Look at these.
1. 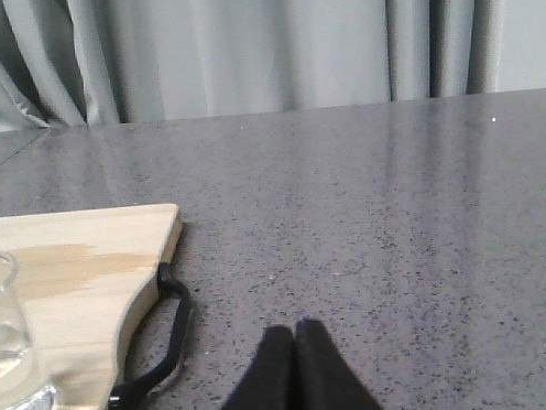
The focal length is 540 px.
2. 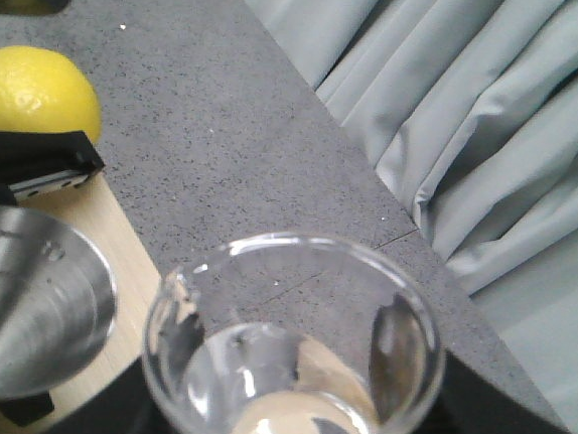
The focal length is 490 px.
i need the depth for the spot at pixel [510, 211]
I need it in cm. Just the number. 47.5
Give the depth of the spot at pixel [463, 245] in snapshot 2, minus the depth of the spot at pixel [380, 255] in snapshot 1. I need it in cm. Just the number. 18.3
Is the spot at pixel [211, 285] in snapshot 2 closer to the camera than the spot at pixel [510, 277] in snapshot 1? yes
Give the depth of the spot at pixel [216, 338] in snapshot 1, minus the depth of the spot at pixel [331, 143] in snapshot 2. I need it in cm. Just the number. -26.2
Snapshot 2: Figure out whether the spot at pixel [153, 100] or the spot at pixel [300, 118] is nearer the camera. spot at pixel [153, 100]
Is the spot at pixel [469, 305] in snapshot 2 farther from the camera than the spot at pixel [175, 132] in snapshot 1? no
